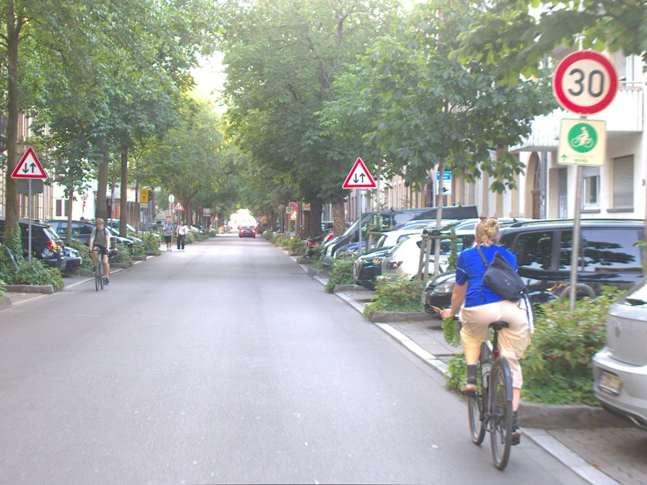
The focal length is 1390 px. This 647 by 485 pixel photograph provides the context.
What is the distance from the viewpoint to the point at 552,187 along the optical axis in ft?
143

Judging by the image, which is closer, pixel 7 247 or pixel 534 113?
pixel 534 113

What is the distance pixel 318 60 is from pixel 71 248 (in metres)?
12.7

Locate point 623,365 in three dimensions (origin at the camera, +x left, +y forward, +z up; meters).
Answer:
(-2.11, 9.82, -0.86)

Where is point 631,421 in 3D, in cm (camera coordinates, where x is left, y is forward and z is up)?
(-206, 934, -119)

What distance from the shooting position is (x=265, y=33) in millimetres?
45944

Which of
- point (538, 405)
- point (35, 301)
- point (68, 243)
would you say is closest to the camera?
point (538, 405)

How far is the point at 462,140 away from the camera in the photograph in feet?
77.2

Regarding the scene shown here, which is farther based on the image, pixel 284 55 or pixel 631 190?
pixel 284 55

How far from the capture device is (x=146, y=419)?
36.5 feet

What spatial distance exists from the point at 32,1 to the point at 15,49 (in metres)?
7.38

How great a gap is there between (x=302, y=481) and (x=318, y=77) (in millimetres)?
35970

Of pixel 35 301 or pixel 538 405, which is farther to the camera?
pixel 35 301

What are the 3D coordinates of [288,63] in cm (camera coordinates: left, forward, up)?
(113, 4434, 570)

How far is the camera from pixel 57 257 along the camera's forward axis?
1384 inches

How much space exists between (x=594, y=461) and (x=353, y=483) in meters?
1.97

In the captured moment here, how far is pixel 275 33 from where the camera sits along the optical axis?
44.6m

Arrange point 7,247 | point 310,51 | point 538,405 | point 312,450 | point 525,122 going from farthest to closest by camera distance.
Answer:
point 310,51 → point 7,247 → point 525,122 → point 312,450 → point 538,405

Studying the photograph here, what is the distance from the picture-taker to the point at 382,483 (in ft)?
28.5

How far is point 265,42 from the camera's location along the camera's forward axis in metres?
44.6

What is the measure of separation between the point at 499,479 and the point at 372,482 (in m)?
0.85

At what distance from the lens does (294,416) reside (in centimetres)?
1164

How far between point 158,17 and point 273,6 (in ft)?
61.1
